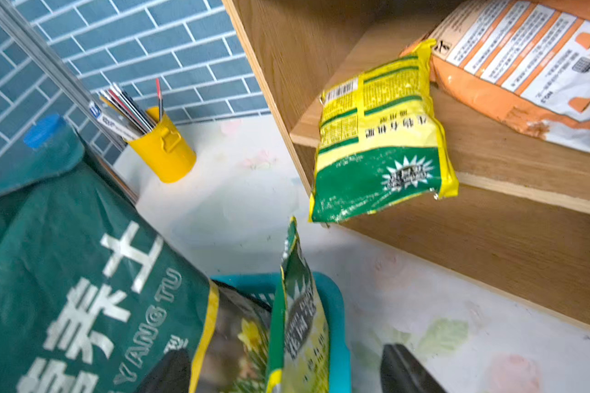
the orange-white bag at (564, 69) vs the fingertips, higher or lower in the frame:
higher
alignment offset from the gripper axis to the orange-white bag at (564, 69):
right: 0.197 meters / up: 0.058 meters
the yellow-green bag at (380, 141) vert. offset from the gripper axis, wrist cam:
up: 0.008 meters
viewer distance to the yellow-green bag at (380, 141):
0.237 meters
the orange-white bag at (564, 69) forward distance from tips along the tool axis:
0.161 meters
